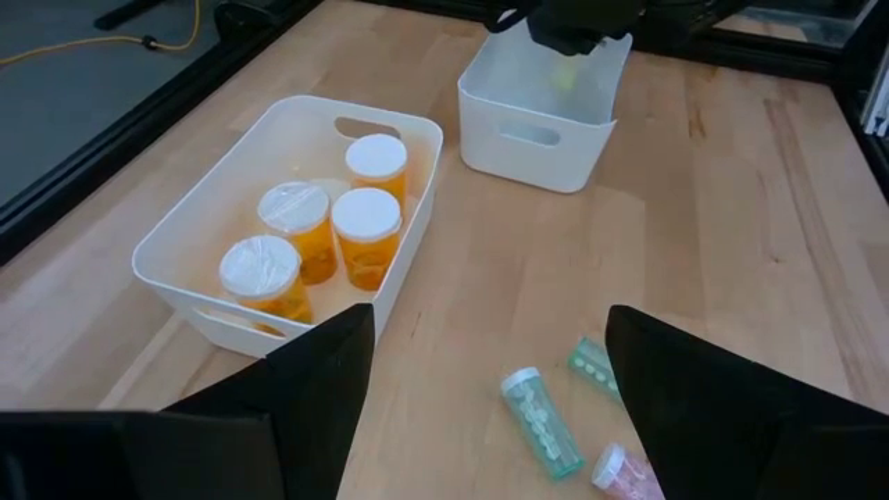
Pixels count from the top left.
Q1. The white cap seen at (366, 215): how wide?
A1. ~4 cm.

Q2. What depth does the camera see the white bin seen at (292, 146) at?
A2. ~37 cm.

Q3. Estimate depth: the bottle seen at (295, 203).
A3. ~30 cm.

Q4. Along the viewing direction, how far away is the white cap seen at (366, 215)?
A4. ~29 cm.

